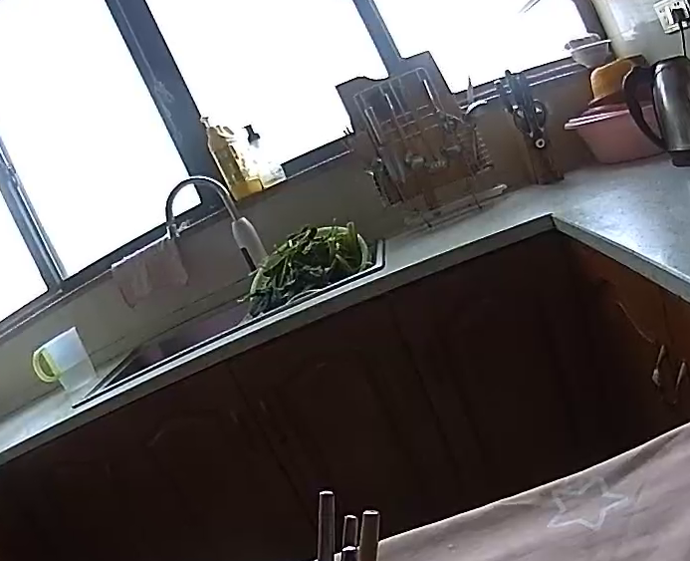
Input: For this image, is the surface at (398, 454) less than 2 metres away from the camera?
A. Yes
B. No
Output: A
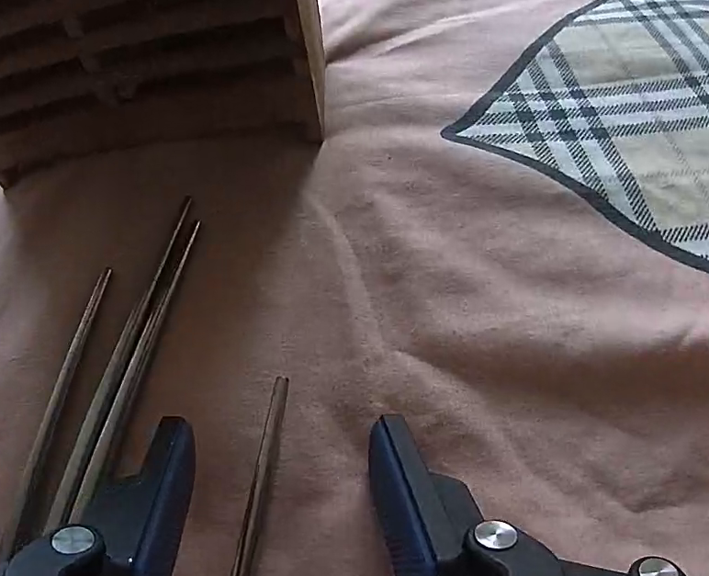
Input: For this image, is the surface at (688, 345) less than 0.08 metres away from the camera?
A. No
B. Yes
Output: A
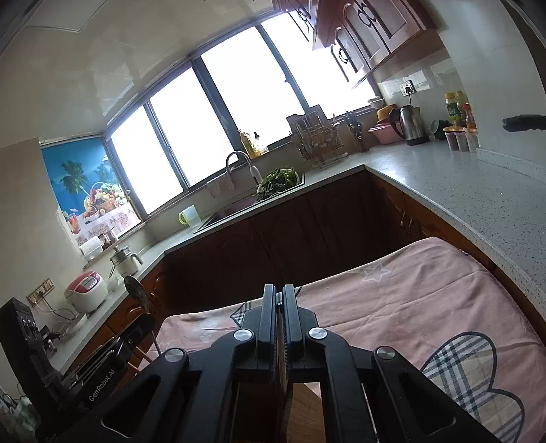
Input: For this image, is the surface at (440, 351) less than 0.1 metres away from the camera?
A. No
B. Yes
Output: A
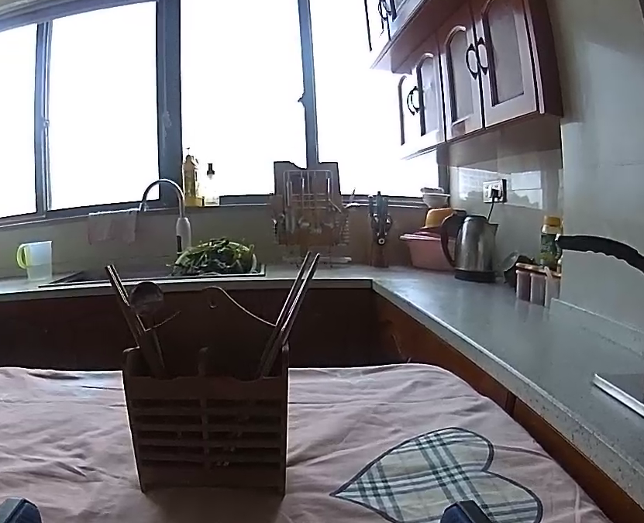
Input: For this image, is the surface at (257, 476) less than 0.3 metres away from the camera?
A. Yes
B. No
Output: B
